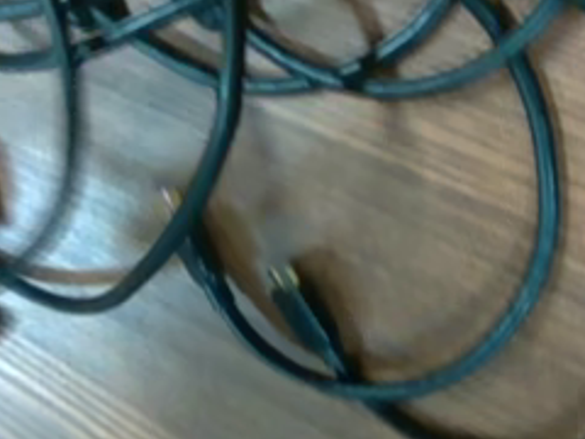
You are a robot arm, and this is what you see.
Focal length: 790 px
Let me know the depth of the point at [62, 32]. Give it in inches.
9.5 in
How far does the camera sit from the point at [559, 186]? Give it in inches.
8.0 in
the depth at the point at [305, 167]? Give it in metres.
0.231 m
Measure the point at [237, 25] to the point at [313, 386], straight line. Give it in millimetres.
110 mm
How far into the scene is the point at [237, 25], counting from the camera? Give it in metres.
0.216 m
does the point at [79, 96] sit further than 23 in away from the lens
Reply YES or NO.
NO
